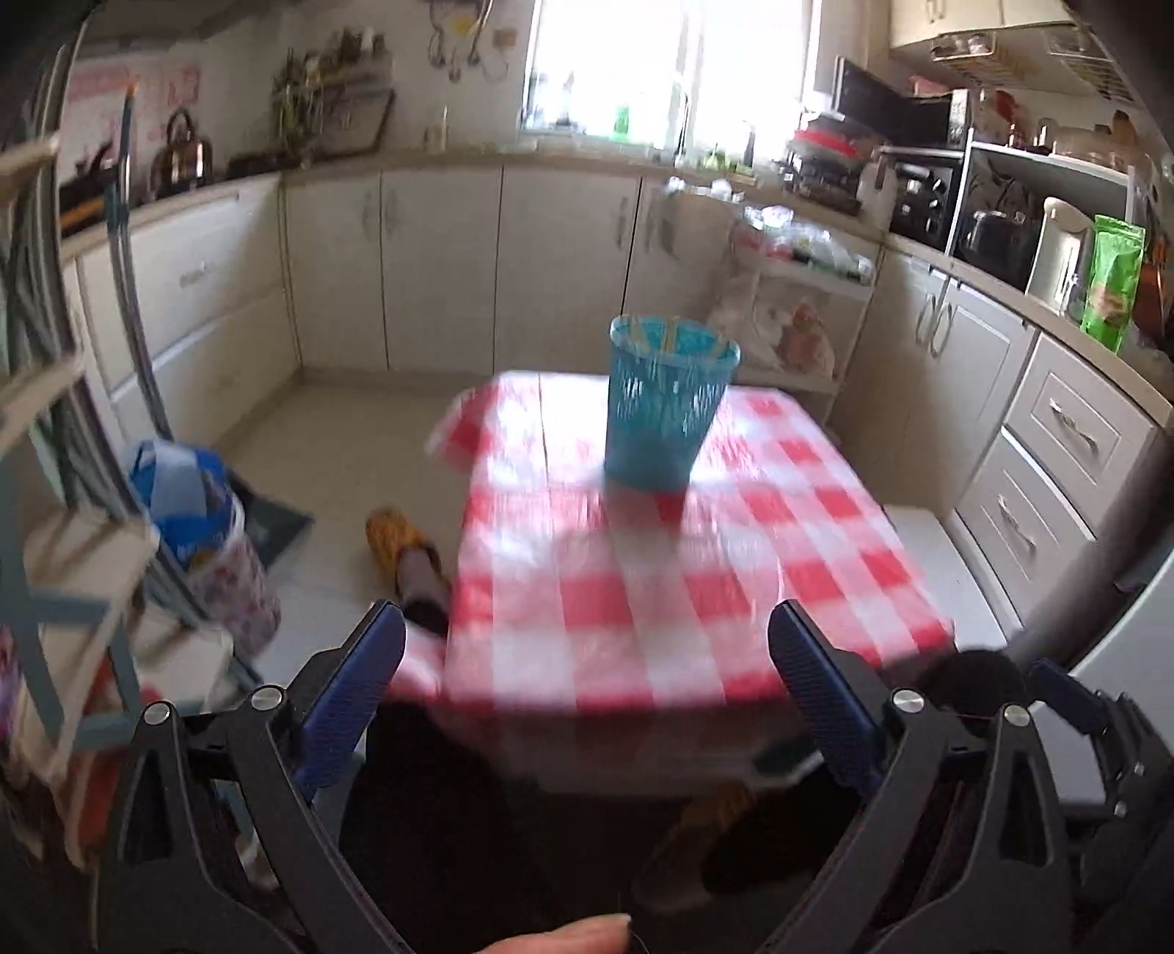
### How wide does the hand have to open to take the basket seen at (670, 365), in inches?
4.3

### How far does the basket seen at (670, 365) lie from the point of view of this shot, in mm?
395

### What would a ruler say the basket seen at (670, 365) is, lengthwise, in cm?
19.8

